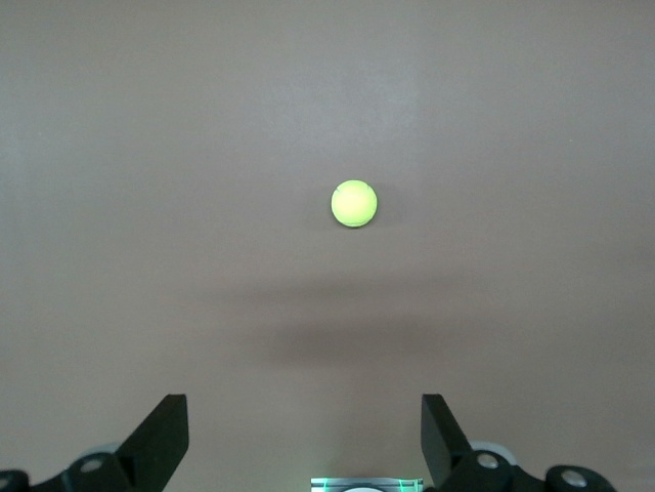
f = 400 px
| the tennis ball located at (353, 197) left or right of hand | right |
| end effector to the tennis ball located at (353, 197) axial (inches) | 16 |
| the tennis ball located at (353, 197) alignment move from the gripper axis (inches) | right by 2, up by 4 |
